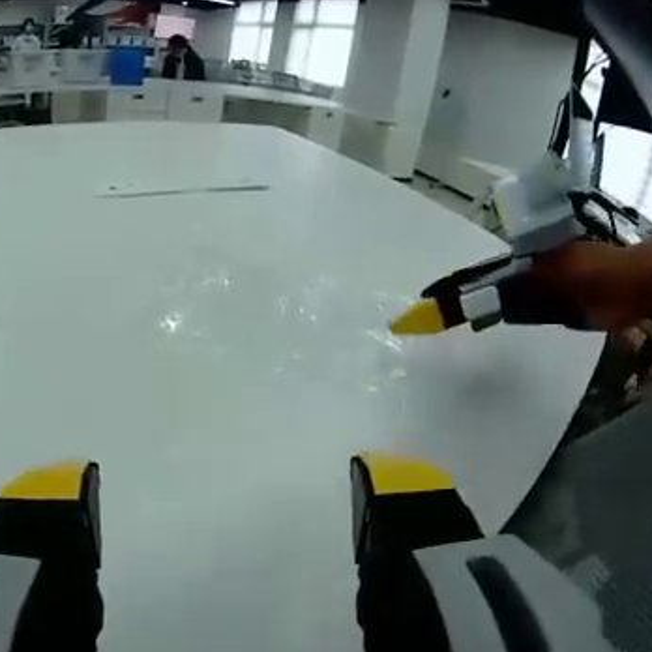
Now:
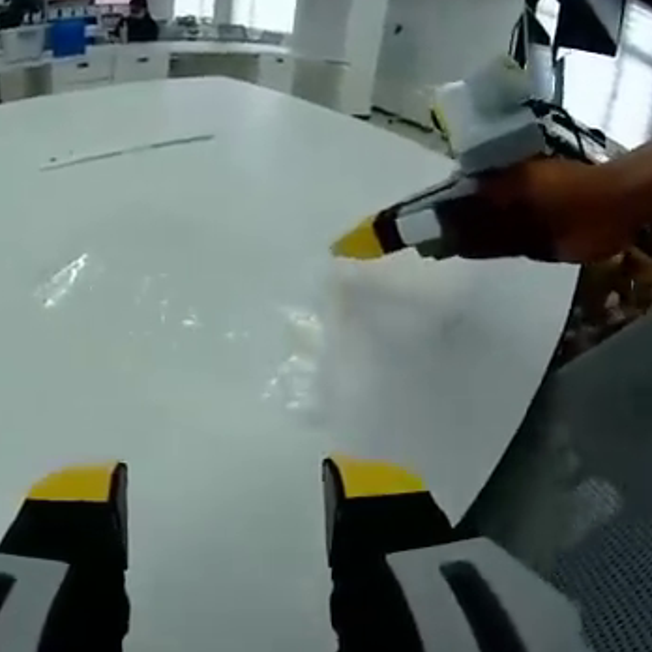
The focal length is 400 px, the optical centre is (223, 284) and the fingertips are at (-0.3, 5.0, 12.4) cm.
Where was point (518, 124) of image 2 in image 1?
[560, 215]
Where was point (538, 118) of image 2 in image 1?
[576, 210]
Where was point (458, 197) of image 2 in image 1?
[513, 275]
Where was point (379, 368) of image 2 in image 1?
[411, 418]
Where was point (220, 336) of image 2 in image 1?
[256, 377]
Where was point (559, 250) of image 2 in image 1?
[589, 319]
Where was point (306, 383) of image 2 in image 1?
[339, 424]
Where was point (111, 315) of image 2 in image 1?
[149, 346]
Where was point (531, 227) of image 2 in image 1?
[566, 304]
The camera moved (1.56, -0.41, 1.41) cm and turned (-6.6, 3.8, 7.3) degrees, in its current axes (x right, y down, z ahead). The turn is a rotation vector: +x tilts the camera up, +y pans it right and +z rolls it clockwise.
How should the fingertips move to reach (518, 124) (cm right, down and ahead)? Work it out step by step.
Match in image 1: (560, 215)
Lens distortion: too large to triangulate
Depth by eye ≈ 18.5 cm
Right of the camera ≈ 18.6 cm
Down from the camera ≈ -10.1 cm
Offset = (right, down, depth) − fingertips = (18.6, -10.1, 18.5) − (-0.3, 5.0, 12.4) = (18.9, -15.1, 6.1) cm
Is that point where the fingertips would close? no
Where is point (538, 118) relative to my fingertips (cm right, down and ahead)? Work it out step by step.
Match in image 1: (576, 210)
Lens distortion: too large to triangulate
Depth by eye ≈ 18.0 cm
Right of the camera ≈ 20.3 cm
Down from the camera ≈ -10.7 cm
Offset = (right, down, depth) − fingertips = (20.3, -10.7, 18.0) − (-0.3, 5.0, 12.4) = (20.6, -15.7, 5.6) cm
Is that point where the fingertips would close? no
